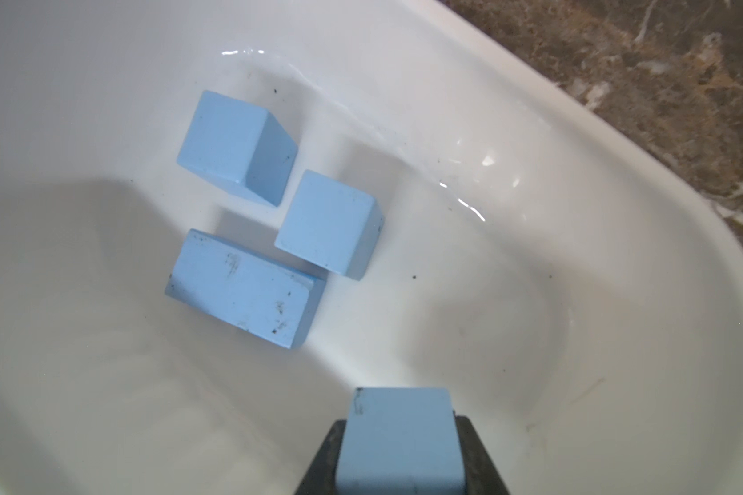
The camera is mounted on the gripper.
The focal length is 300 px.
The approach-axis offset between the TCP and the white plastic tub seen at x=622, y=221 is 16 millimetres.
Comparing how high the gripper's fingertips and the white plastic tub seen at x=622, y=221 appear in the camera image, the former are lower.
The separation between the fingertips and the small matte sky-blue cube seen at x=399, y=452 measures 25 millimetres.
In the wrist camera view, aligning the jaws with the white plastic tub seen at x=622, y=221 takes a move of 60 millimetres right and 61 millimetres up.
